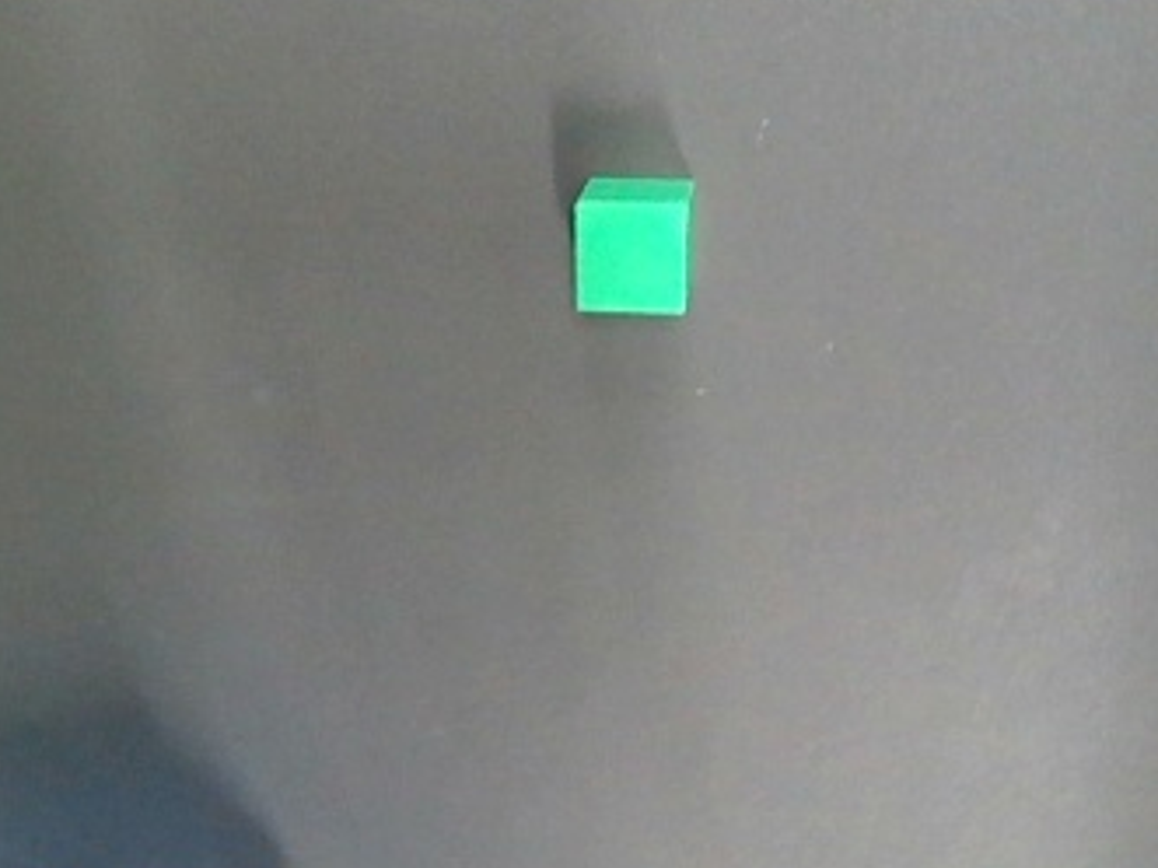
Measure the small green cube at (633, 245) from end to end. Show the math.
Real span ≈ 4.3 cm
Edges: (633, 180), (633, 313)
Span in the image = 313 - 180 = 133 px
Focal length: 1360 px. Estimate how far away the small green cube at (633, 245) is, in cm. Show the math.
Depth = focal length * real span / span in the image = 1360 * 4.3 / 133 = 44.0 cm
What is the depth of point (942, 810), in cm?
55.0
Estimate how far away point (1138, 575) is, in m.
0.493
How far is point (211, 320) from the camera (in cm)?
49.5
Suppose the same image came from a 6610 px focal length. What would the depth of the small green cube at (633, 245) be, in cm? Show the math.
Depth = focal length * real span / span in the image = 6610 * 4.3 / 133 = 213.7 cm
